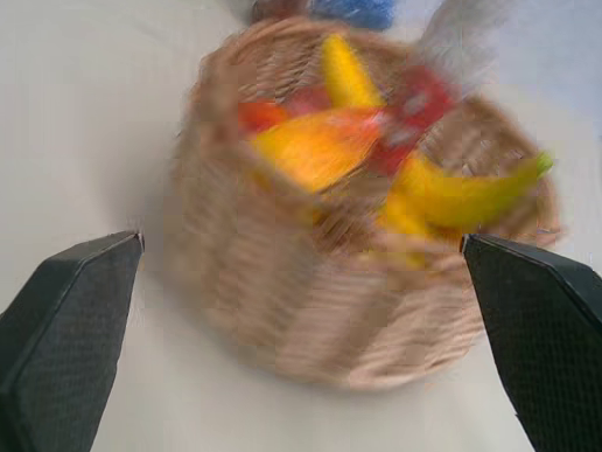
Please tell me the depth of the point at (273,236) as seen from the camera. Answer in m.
The camera is 0.170 m from the point at (273,236).

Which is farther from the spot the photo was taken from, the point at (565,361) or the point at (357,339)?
the point at (357,339)

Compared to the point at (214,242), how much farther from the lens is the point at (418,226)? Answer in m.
The point at (418,226) sits 0.061 m further back.

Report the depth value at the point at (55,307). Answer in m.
Its depth is about 0.061 m.

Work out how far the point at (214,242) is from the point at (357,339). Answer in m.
~0.072 m

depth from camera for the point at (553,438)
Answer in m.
Depth: 0.073 m.

